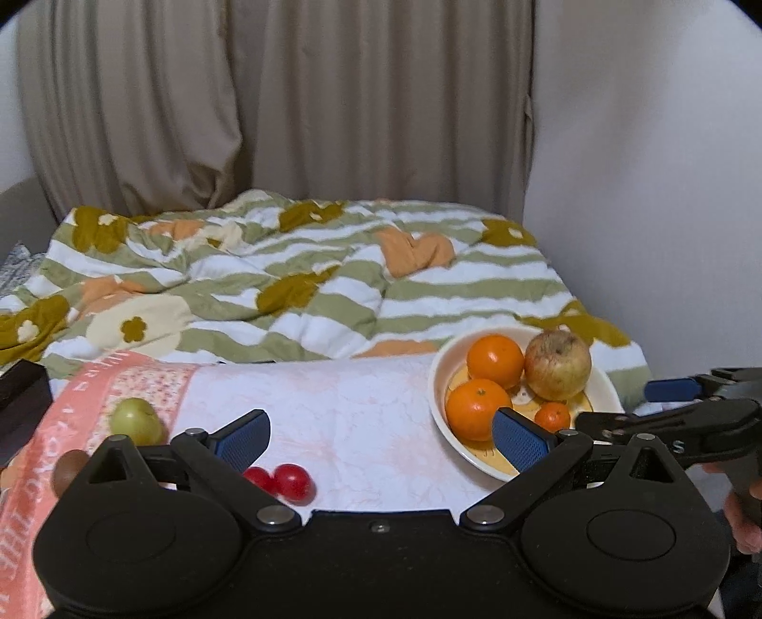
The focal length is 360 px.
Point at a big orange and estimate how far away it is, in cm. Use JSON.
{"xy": [496, 357], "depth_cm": 32.4}
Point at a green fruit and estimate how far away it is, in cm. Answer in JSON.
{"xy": [133, 417], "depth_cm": 25.7}
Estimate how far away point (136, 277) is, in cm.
78.5
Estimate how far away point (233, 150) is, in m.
1.05
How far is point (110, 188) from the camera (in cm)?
106.6
